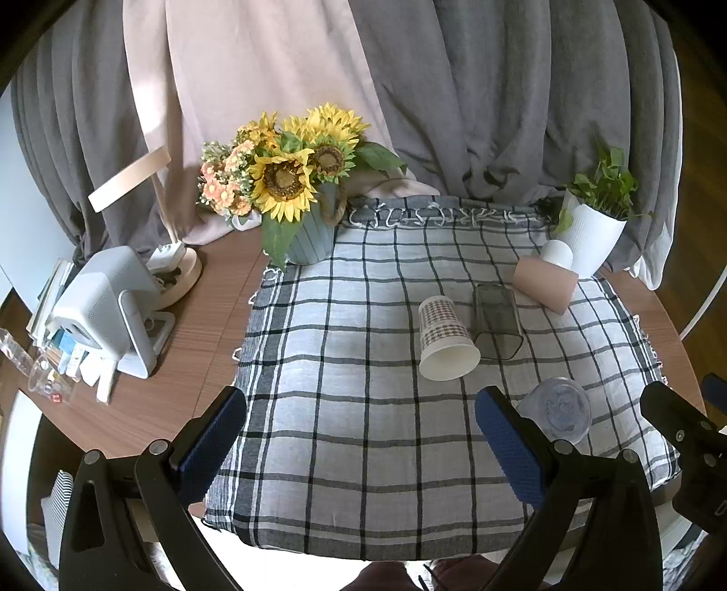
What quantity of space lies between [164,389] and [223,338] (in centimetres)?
13.7

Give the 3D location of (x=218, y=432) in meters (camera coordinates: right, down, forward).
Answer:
(-0.048, 0.042, 0.079)

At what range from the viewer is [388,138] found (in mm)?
523

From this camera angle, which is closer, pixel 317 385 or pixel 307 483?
pixel 307 483

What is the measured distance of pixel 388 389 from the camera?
0.335 metres

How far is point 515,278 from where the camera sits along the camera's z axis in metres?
0.406

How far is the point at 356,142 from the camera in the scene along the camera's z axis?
1.141 feet

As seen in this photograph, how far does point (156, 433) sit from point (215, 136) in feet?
1.734

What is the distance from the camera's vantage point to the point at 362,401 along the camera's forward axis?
32.7cm

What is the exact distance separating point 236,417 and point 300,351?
0.288 metres

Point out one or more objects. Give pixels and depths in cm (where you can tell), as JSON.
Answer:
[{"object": "pink cup", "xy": [545, 282], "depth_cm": 36.5}, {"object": "sunflower vase", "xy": [309, 237], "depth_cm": 45.6}, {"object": "dark clear square tumbler", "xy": [495, 321]}, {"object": "patterned paper cup", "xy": [445, 339], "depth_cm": 29.8}, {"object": "white cup", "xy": [557, 252], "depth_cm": 39.9}, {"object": "white plant pot", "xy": [591, 237], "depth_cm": 36.2}]

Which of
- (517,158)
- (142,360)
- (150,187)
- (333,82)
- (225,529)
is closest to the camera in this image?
(225,529)

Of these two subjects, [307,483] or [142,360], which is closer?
[307,483]

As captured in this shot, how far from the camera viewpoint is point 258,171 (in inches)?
11.70

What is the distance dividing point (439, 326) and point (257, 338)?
0.865 ft

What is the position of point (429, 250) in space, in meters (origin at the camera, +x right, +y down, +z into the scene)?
(0.131, -0.110, 0.508)

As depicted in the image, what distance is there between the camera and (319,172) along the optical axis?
12.44 inches

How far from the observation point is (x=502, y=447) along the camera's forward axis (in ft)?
0.261
